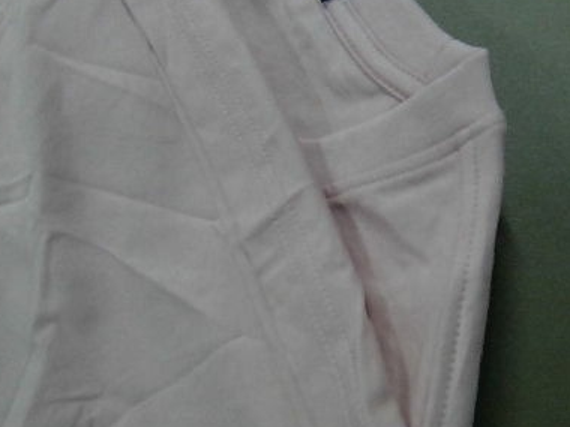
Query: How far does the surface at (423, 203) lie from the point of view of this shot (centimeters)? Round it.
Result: Close to 21 cm.
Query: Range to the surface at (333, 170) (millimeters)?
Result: Somewhere near 221 mm.
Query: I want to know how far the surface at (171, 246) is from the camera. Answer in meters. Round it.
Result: Maybe 0.24 m.
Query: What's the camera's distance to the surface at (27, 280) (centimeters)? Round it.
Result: Looks like 26 cm.
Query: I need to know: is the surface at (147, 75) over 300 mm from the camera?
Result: No
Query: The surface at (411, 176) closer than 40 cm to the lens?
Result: Yes
